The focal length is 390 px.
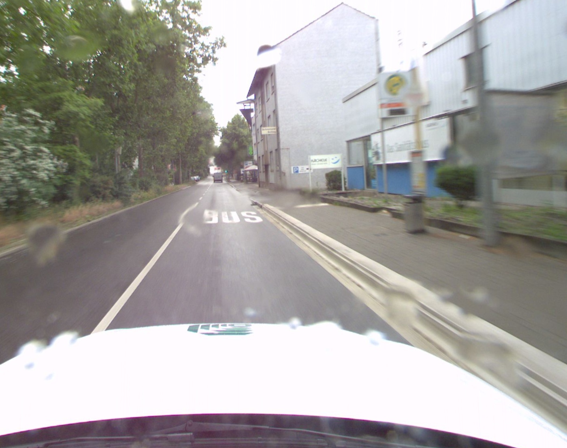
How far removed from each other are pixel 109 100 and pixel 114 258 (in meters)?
17.3

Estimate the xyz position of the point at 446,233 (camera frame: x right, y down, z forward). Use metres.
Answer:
(2.99, 0.12, 8.26)

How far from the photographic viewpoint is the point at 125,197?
19.6 m

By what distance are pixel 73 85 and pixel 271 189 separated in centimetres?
2051

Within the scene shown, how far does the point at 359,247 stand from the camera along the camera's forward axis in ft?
24.1

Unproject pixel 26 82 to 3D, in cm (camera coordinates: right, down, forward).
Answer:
(-943, -505, 1253)

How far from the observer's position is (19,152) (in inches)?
376

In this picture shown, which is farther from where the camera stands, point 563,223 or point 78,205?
point 78,205

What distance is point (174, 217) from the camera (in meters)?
14.3

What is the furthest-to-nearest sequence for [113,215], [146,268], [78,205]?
[113,215] → [78,205] → [146,268]

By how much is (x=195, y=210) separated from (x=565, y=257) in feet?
44.0

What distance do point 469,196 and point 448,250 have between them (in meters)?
6.90

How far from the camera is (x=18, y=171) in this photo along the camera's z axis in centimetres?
922

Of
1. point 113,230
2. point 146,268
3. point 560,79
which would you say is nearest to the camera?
point 146,268

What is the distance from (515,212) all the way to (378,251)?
3.24 metres

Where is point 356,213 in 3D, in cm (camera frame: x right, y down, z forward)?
(201, -37, 1219)

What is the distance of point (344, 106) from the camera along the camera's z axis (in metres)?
22.9

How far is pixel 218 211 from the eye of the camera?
16.8 metres

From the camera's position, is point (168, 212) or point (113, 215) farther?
point (168, 212)

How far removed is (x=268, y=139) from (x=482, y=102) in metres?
28.2

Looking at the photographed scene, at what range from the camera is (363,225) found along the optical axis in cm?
970

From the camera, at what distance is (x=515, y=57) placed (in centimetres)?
1041
